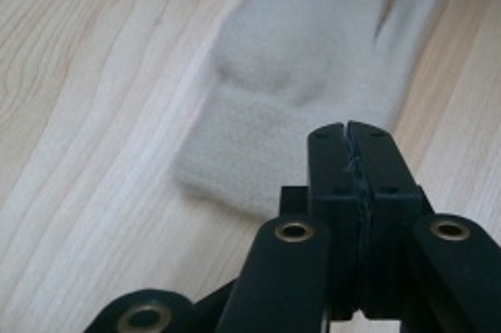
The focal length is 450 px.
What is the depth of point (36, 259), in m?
0.18
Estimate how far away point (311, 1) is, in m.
0.24
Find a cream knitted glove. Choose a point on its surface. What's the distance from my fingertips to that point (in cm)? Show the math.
Where the fingertips would meet: pixel (355, 177), depth: about 11.2 cm
Cream knitted glove: pixel (313, 61), depth: about 23.2 cm
Ahead = object depth - fingertip depth = 23.2 - 11.2 = 12.0 cm
Right of the fingertips: about -1.1 cm
Down from the fingertips: about -5.8 cm
Total distance = sqrt(ahead^2 + right^2 + down^2) = sqrt(12.0^2 + (-1.1)^2 + (-5.8)^2) = 13.4 cm
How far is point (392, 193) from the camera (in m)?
0.09
